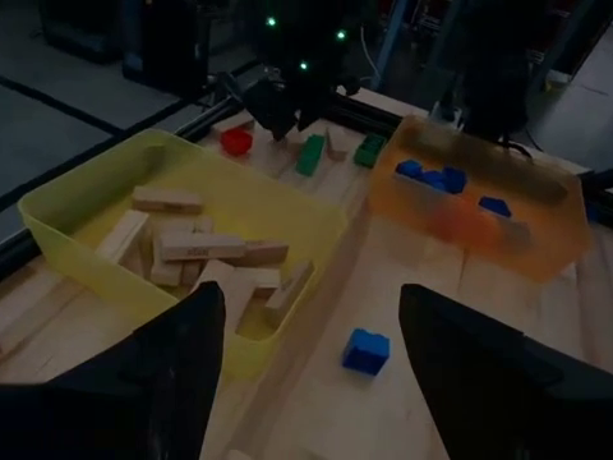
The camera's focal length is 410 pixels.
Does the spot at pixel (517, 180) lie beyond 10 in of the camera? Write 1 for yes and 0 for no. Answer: 1
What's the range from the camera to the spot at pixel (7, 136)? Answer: Its depth is about 74.2 in.
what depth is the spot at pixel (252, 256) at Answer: Estimated at 16.4 in.
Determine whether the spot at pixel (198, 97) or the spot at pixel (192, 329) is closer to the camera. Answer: The spot at pixel (192, 329) is in front.
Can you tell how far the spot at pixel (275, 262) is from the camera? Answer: 17.0 in, roughly.
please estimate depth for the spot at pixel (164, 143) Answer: The spot at pixel (164, 143) sits about 18.5 in away.
